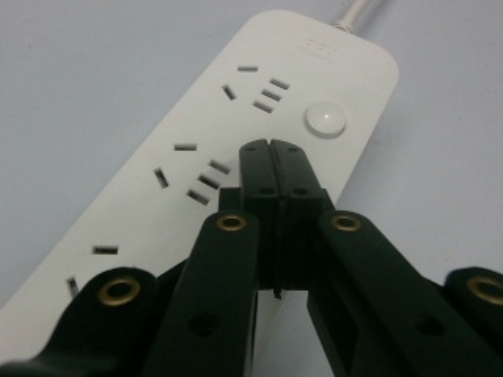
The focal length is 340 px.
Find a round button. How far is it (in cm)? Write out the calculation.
Position in the image: (324, 120)
Edge pixels: (305, 120), (346, 120)
Span in pixels = 346 − 305 = 41 px
Physical span ≈ 1.5 cm
Depth = focal length × physical span ÷ span in pixels = 340 × 1.5 ÷ 41 = 12.4 cm
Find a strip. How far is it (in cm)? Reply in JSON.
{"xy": [140, 225], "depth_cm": 11.2}
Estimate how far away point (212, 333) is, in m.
0.05
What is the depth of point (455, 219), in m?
0.14
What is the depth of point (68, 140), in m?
0.16
